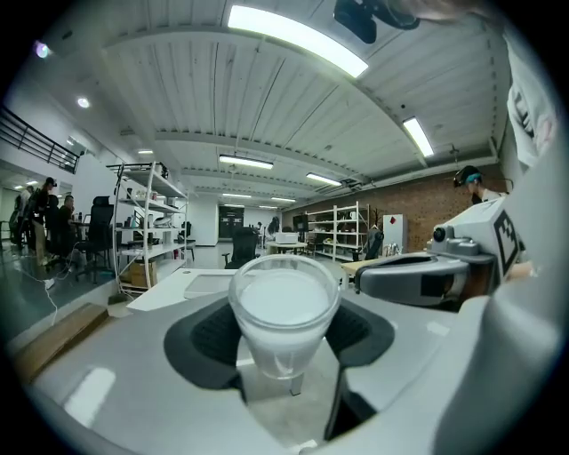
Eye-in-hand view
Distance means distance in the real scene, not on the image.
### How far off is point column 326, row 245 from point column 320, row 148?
about 283 cm

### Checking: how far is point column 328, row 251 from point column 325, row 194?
about 176 cm

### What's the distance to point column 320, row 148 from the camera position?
about 212 cm

